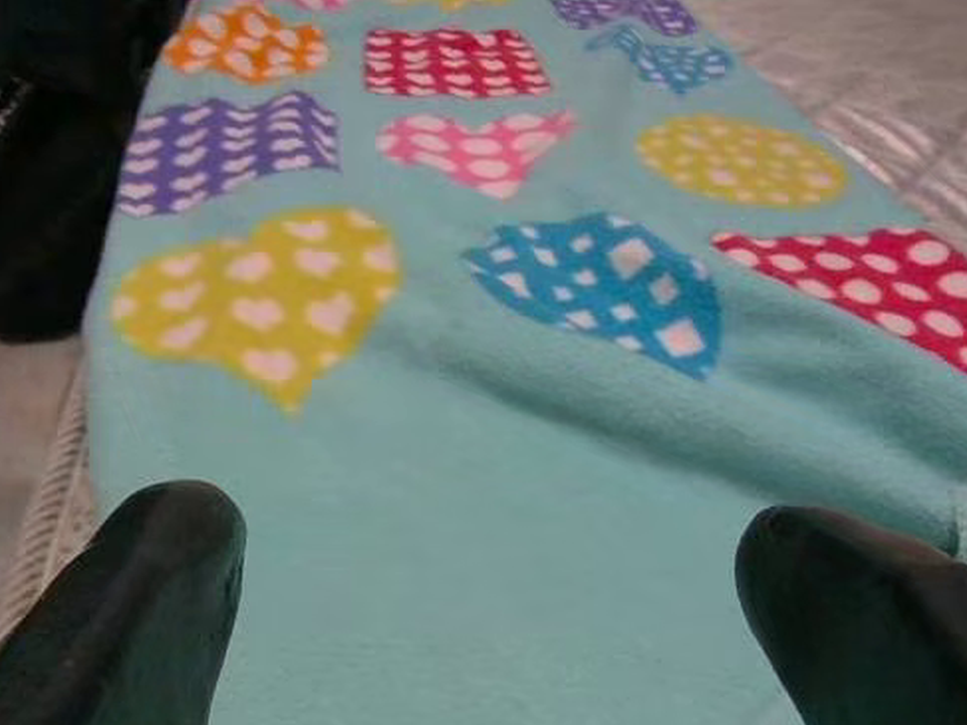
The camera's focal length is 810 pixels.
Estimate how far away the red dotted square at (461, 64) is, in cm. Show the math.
Physical span ≈ 13.6 cm
Opposite edges: (366, 64), (541, 64)
Span in pixels = 541 − 366 = 175 px
Depth = focal length × physical span ÷ span in pixels = 810 × 13.6 ÷ 175 = 62.9 cm
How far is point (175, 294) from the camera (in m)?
0.35
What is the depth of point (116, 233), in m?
0.40
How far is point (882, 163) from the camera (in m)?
0.56
